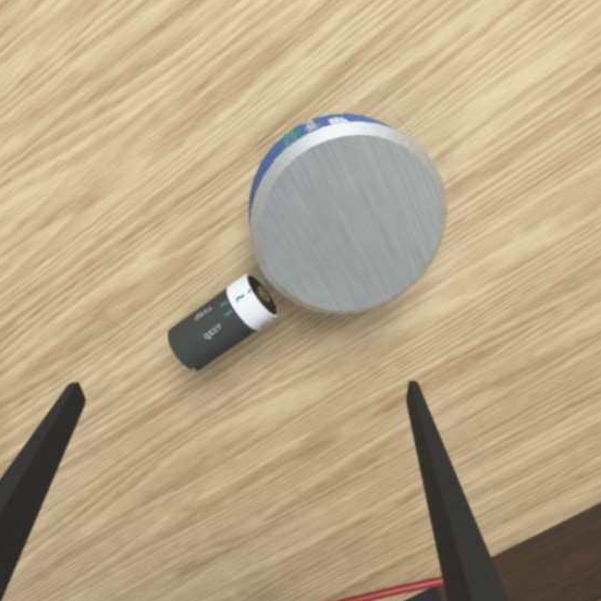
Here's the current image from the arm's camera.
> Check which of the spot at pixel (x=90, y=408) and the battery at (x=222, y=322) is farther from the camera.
spot at pixel (x=90, y=408)
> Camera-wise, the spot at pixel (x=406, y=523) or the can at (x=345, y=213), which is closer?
can at (x=345, y=213)
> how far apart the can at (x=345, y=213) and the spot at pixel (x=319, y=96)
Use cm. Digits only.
5.5
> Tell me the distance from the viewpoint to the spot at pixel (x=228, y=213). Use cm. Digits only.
22.5
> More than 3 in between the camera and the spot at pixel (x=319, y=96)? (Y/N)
Y
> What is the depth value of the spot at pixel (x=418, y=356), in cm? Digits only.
27.7
